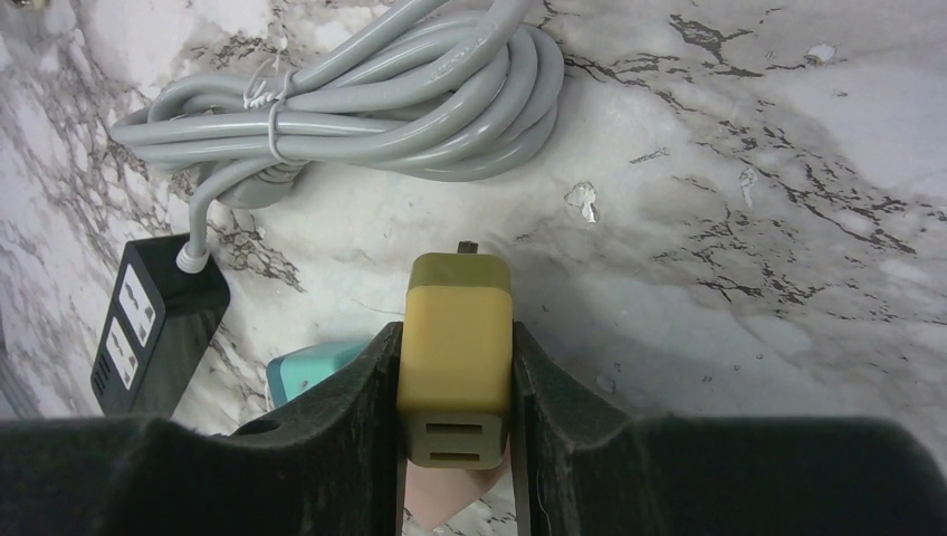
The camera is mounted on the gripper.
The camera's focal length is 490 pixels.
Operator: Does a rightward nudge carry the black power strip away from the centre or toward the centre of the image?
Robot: toward the centre
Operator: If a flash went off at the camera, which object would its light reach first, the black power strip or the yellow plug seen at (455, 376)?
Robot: the yellow plug
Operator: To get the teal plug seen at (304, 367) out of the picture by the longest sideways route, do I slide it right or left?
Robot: right
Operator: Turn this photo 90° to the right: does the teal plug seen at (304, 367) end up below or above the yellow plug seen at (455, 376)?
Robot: above
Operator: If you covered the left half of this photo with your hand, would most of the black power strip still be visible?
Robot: no
